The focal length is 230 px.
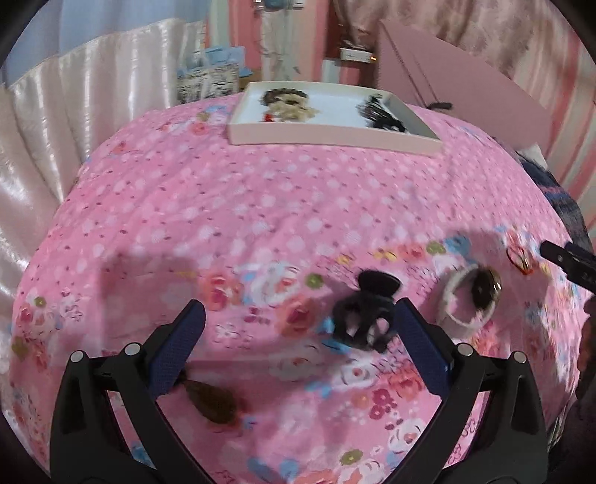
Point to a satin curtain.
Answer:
(75, 112)

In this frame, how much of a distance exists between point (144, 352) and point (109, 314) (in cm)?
13.8

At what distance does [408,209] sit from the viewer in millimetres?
237

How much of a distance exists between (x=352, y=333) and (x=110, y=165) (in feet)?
1.32

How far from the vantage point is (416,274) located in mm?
185

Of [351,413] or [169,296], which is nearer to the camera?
[351,413]

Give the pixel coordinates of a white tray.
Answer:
(335, 136)

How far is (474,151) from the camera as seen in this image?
0.35 m

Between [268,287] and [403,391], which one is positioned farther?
[268,287]

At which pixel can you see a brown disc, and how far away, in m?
(484, 290), 0.155 m

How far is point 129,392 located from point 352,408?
0.13 m

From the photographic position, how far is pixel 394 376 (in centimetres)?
13.1

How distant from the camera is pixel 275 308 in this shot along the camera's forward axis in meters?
0.16

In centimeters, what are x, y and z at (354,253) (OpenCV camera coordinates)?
(4.9, 1.4, 19.7)

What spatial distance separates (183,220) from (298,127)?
0.19m

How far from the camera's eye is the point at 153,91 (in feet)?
1.37

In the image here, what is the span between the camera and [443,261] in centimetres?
19.4

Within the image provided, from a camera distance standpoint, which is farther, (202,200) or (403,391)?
(202,200)

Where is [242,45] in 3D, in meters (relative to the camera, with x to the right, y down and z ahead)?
(-0.256, -0.888, 0.769)

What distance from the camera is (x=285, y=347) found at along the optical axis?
0.15m
